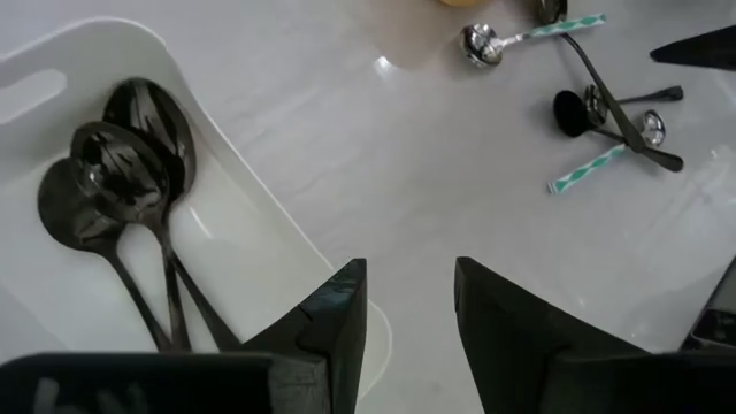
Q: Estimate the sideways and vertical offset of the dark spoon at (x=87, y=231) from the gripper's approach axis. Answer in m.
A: You'd move 0.161 m left and 0.022 m down.
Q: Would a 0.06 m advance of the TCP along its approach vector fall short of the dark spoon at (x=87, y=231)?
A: Yes
